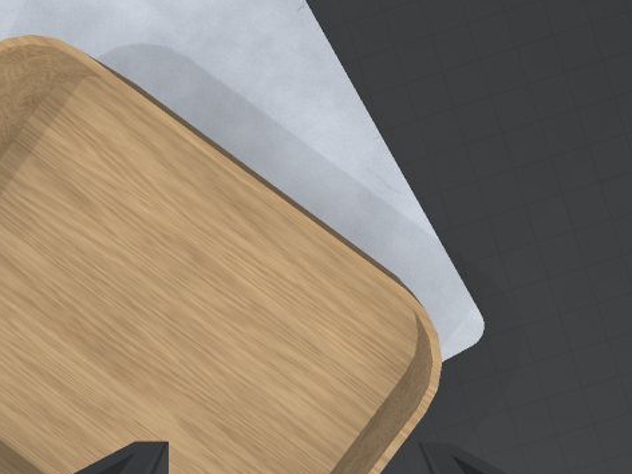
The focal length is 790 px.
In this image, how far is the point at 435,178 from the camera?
1.335 ft

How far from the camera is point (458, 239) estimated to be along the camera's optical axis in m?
0.407

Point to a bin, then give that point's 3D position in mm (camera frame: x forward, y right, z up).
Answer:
[130,315], at (412, -97, -41)

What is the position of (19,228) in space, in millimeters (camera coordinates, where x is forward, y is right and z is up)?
(414, -156, 5)

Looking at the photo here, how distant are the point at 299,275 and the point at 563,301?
0.136 metres

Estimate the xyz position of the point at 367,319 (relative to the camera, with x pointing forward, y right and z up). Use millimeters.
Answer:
(406, 26, -42)

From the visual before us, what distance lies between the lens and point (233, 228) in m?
0.408

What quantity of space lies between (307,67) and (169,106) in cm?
7.5

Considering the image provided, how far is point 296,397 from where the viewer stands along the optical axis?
0.408 metres

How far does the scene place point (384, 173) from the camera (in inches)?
16.00

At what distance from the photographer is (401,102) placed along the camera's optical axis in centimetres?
40.7

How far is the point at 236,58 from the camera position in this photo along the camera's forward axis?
409 millimetres

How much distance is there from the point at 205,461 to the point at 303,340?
82 millimetres

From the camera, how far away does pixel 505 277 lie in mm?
406
